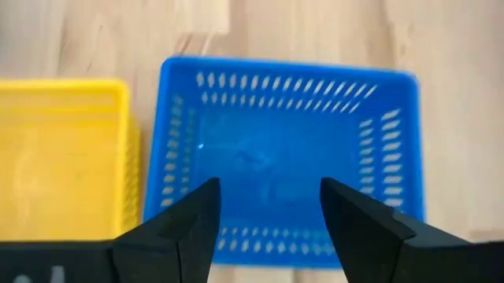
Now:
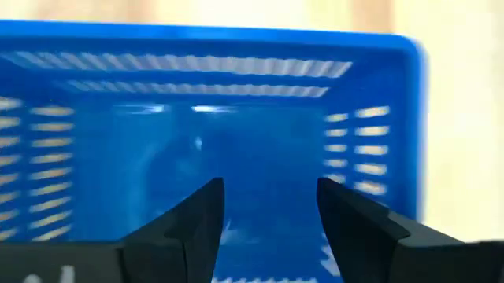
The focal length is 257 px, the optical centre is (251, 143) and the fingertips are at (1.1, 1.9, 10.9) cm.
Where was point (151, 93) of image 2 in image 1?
[249, 105]
